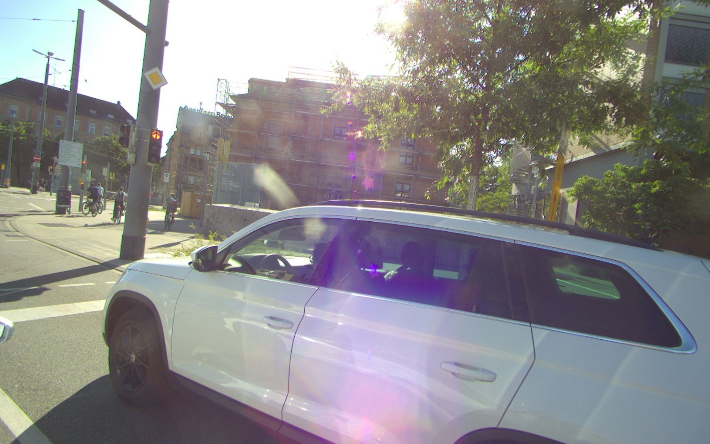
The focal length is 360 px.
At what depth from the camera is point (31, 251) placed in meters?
8.81

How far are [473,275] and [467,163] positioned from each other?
3.75 m

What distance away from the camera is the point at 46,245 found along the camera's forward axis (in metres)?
9.92

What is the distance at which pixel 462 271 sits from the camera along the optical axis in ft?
5.63

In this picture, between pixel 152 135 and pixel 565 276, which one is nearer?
pixel 565 276

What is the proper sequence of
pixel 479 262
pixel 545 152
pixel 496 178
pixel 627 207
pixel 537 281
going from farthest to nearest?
pixel 627 207, pixel 496 178, pixel 545 152, pixel 479 262, pixel 537 281

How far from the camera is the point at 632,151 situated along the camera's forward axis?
4.04m

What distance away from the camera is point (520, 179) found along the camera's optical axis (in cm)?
2997

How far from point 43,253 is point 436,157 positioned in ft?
31.5

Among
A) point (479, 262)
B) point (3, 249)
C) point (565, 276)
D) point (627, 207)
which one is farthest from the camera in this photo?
point (627, 207)

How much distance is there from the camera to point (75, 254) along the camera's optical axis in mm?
9079

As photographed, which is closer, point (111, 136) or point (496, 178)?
point (496, 178)

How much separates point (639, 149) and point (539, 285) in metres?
3.01

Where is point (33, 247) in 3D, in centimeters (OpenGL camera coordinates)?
(-828, -39, -936)

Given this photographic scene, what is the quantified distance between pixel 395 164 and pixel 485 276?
3201 centimetres

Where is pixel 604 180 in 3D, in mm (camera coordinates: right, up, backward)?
(14213, 2831, -20955)

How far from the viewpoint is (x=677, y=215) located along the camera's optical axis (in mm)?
16809

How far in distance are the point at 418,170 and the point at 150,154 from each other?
2648 cm

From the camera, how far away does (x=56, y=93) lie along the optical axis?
73177 mm

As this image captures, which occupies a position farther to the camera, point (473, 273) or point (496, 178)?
point (496, 178)

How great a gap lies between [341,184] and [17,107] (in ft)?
238

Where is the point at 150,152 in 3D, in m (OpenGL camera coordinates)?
(-4.98, 1.83, -8.81)

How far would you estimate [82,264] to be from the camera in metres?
7.97
